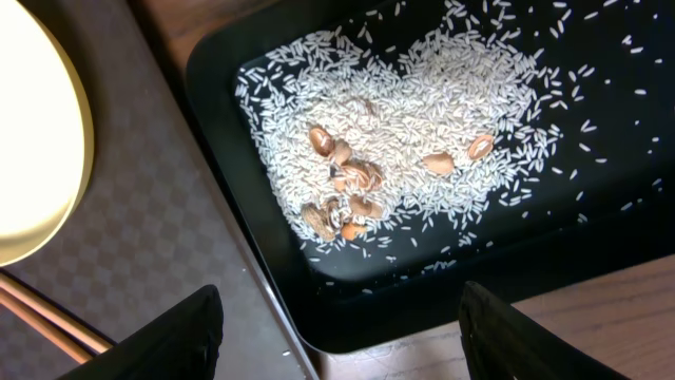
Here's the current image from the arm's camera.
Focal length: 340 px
Operator: Say whether the arm needs to shift left or right to align with the black tray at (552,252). Return JSON.
Robot: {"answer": "right"}
Operator: Along the line the hand is pointing, how far ahead of the fingertips does the black tray lie in cm? Return JSON.
Robot: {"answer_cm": 10.2}
